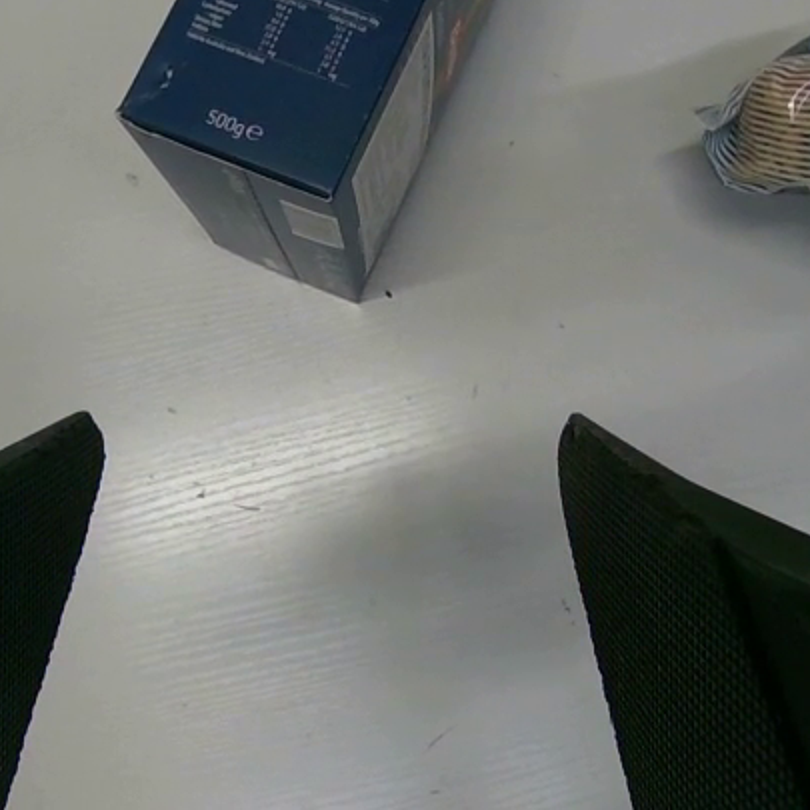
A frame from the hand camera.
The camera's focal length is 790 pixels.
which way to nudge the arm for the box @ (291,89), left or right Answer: From what I can see, left.
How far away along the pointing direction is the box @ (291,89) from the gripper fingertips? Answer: That'd be 0.132 meters.
